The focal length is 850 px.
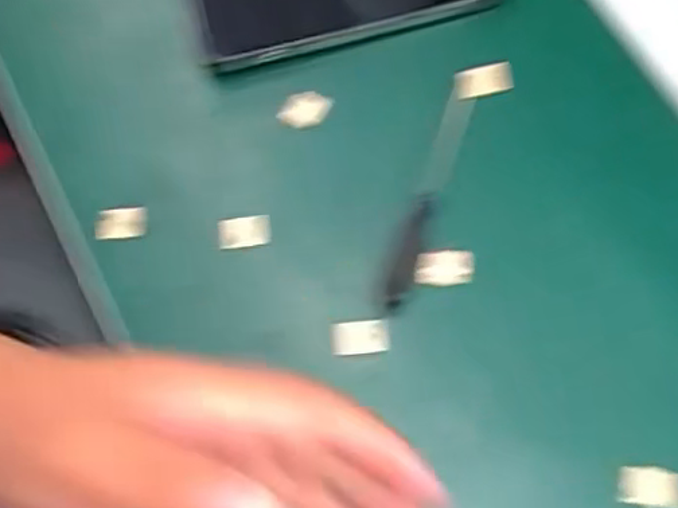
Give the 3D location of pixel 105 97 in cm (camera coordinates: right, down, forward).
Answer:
(-12.5, -8.4, 45.3)

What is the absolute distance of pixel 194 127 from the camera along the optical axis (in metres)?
0.44

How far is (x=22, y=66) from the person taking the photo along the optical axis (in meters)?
0.46

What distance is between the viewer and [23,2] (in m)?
0.48

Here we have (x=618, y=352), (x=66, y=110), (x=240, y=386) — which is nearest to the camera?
(x=240, y=386)

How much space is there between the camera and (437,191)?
0.41 metres

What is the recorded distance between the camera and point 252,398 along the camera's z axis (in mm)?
271

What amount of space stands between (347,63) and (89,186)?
14.7 cm

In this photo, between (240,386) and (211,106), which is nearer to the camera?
(240,386)

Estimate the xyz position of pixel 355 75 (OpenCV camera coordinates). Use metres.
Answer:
(0.008, -0.091, 0.442)

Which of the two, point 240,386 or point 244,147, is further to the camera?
point 244,147

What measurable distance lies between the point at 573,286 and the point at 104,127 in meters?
0.25

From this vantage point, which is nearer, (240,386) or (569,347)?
(240,386)

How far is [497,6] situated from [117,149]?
21.0cm

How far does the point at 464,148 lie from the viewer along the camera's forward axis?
0.42 meters

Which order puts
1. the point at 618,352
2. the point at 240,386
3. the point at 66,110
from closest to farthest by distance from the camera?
the point at 240,386
the point at 618,352
the point at 66,110

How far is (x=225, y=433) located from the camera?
0.892ft

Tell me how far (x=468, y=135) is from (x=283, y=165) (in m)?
0.09

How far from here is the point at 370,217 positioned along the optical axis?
409mm

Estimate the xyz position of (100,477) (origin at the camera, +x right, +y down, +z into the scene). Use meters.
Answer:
(-0.068, 0.063, 0.236)

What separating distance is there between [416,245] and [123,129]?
16.6 centimetres

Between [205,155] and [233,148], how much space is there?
15 millimetres

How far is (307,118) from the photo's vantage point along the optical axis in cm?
43.6
